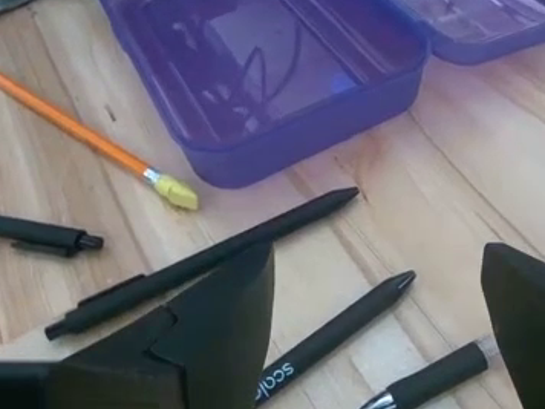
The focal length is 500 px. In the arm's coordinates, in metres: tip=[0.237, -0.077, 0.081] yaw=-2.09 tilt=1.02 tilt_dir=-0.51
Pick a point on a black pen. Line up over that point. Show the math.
Black pen: pixel (352, 319)
Going straight down, the gripper lands at: (367, 387)
Error right in the image ≈ -0.005 m
Error up in the image ≈ 0.025 m
Image right, in the arm's axes = (cos(yaw), sin(yaw)) = (cos(-2.09), sin(-2.09)) = (-0.496, -0.868)
Image up, in the arm's axes = (-sin(yaw), cos(yaw)) = (0.868, -0.496)
Move = error right × image right + error up × image up = -0.005 × (-0.496, -0.868) + 0.025 × (0.868, -0.496) = (0.024, -0.008) m
Goal = tip + move = (0.237, -0.077) + (0.024, -0.008) = (0.261, -0.085) m
Length of the move = √(0.024² + (-0.008)²) = 0.025 m
Lined up already (within 0.02 m)? 0.025 ≥ 0.02, so no
